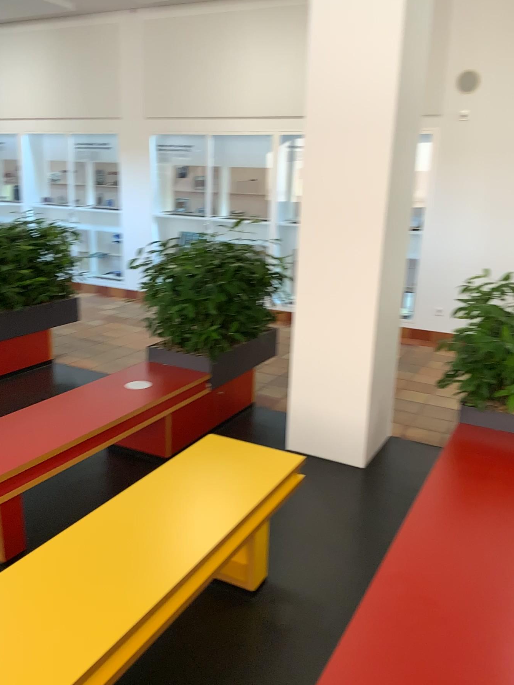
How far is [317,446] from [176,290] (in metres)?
1.29

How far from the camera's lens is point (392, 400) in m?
4.81

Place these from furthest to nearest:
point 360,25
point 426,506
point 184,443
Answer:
point 184,443
point 360,25
point 426,506

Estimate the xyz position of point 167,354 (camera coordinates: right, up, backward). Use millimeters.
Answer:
(-588, -77, -4032)

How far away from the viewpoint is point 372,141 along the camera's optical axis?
10.3ft

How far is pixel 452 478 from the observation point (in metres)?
2.57

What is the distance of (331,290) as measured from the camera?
11.3 feet

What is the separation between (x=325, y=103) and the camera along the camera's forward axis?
325 cm

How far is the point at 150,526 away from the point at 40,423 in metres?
1.12

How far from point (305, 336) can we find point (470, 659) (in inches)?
87.2

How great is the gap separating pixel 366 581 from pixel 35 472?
1499 mm

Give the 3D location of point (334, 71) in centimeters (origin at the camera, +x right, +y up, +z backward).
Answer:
(41, 141, -320)

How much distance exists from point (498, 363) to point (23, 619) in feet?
7.88

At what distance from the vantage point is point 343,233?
11.0ft

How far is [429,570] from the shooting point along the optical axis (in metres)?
1.96

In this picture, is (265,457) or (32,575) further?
(265,457)

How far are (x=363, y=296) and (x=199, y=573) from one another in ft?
6.02

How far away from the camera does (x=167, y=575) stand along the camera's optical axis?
1911 millimetres

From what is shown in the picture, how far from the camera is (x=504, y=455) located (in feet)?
9.21

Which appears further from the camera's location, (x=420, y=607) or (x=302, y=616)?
(x=302, y=616)

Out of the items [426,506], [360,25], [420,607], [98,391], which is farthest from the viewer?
[98,391]

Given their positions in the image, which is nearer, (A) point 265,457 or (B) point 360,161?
(A) point 265,457

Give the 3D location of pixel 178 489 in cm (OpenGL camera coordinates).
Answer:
(-30, -57, -240)
